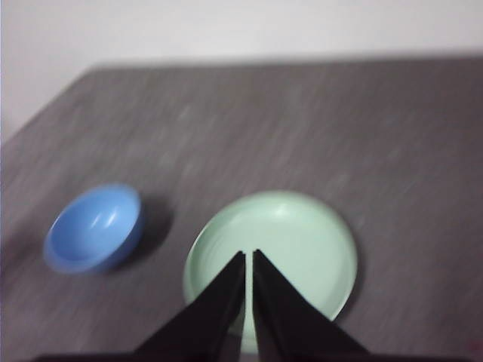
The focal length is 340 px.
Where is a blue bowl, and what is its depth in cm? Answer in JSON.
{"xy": [95, 228], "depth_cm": 51.9}
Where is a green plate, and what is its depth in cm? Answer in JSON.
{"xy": [294, 242], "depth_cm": 43.1}
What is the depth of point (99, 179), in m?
0.62
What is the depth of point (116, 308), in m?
0.44
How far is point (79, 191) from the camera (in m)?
0.61
